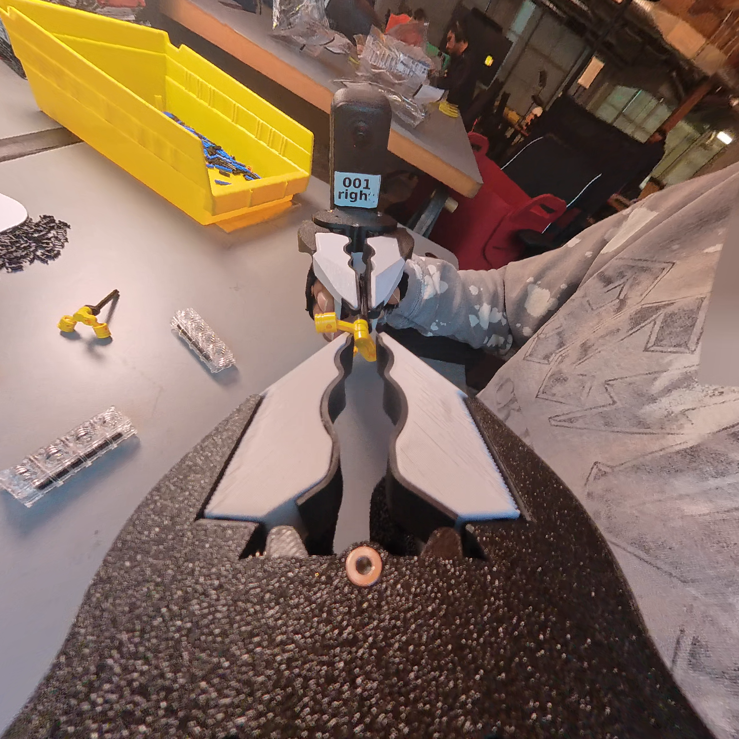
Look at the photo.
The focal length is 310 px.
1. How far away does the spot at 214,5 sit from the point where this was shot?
roughly 550 millimeters
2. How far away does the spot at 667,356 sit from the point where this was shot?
roughly 205 millimeters
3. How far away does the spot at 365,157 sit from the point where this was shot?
roughly 248 millimeters
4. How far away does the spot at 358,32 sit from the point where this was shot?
roughly 1177 millimeters
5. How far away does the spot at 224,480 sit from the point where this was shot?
roughly 70 millimeters
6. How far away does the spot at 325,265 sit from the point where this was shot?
roughly 199 millimeters
